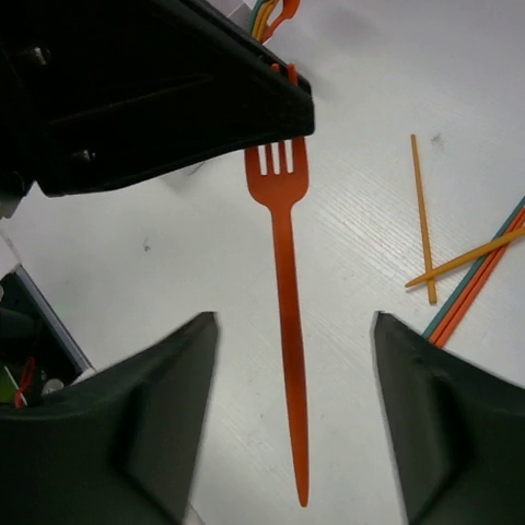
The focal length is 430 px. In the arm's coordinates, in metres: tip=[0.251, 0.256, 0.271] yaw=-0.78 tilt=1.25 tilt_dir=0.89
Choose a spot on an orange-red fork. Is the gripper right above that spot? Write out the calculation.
Orange-red fork: at (284, 273)
Spot straight below the gripper: (379, 389)
Error right in the image ~ -0.002 m
Error up in the image ~ 0.016 m
Image right, in the arm's axes = (cos(yaw), sin(yaw)) = (cos(-0.78), sin(-0.78)) = (0.711, -0.703)
Image up, in the arm's axes = (-sin(yaw), cos(yaw)) = (0.703, 0.711)
Move = error right * image right + error up * image up = -0.002 * (0.711, -0.703) + 0.016 * (0.703, 0.711) = (0.010, 0.013) m
New position = tip + move = (0.251, 0.256) + (0.010, 0.013) = (0.261, 0.269) m
Length of the move = sqrt(0.010**2 + 0.013**2) = 0.016 m
Lined up (within 0.02 m)? 0.016 < 0.02, so yes
